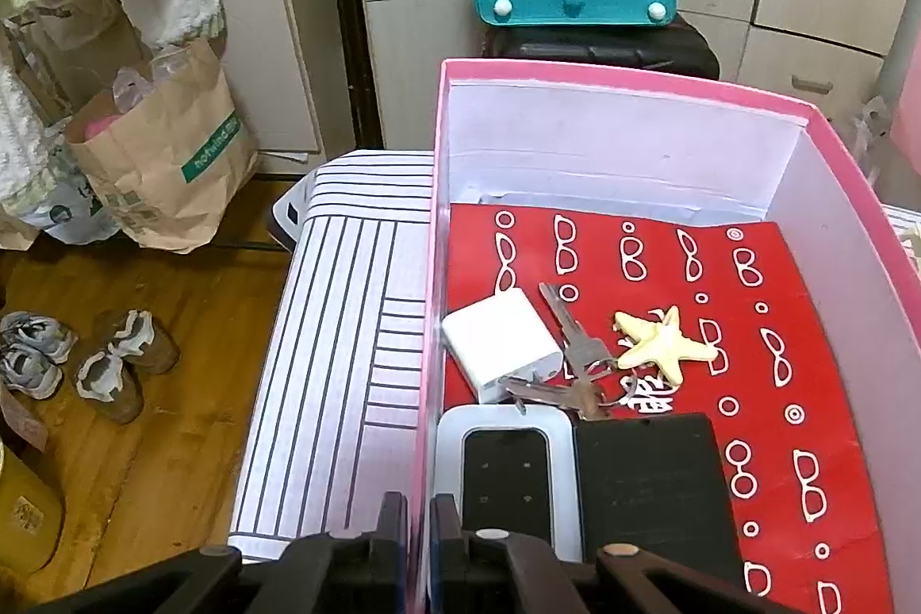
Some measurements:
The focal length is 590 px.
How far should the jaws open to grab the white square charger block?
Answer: It's about 4.3 centimeters across.
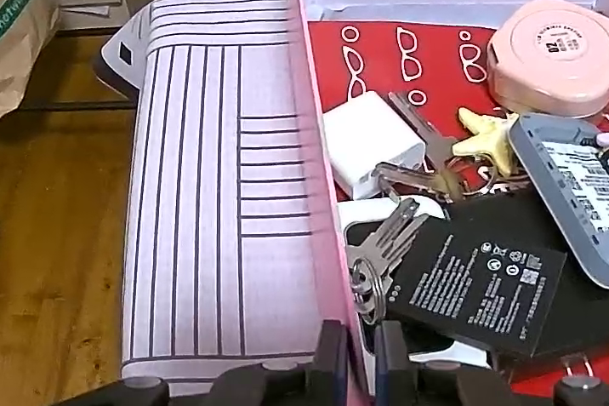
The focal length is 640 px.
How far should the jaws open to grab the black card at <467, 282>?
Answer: It's about 6.3 centimeters across.
